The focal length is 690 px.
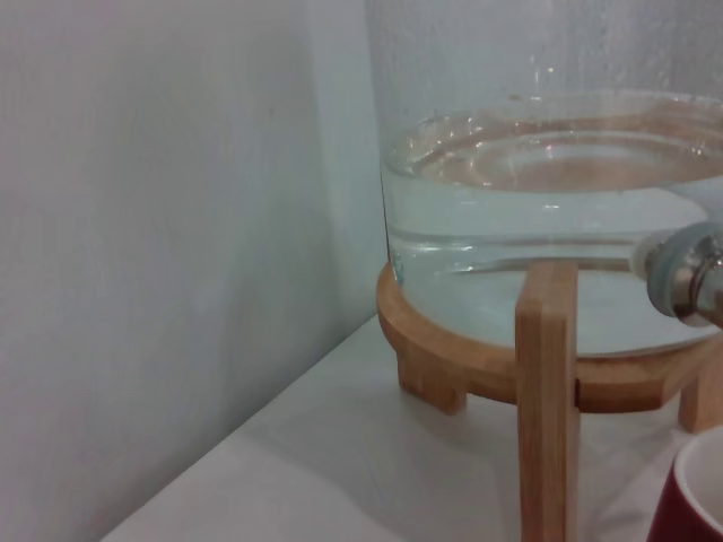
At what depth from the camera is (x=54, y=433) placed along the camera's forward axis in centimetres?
29.9

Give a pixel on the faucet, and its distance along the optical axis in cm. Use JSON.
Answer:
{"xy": [691, 272], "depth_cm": 20.5}

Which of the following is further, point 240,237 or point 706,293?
point 240,237

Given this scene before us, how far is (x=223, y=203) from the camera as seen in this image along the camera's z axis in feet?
1.152

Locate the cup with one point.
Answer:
[691,512]

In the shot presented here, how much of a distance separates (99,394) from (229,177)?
0.122 m

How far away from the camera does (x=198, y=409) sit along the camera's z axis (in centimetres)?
36.7

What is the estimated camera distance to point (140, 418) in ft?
1.105

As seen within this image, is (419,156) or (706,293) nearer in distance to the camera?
(706,293)

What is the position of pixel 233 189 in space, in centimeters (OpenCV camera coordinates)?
(-6.2, -4.4, 35.5)

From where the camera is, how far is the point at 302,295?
1.377 ft

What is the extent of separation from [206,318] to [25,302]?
0.099m

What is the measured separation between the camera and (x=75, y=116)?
276mm

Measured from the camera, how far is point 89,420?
313 mm

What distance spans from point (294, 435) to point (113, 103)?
190 millimetres

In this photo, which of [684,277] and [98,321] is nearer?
[684,277]

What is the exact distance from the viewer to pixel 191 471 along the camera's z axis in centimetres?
35.3

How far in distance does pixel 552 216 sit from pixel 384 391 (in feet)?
0.667

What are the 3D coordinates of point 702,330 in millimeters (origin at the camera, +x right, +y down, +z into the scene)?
(116, 19, 232)
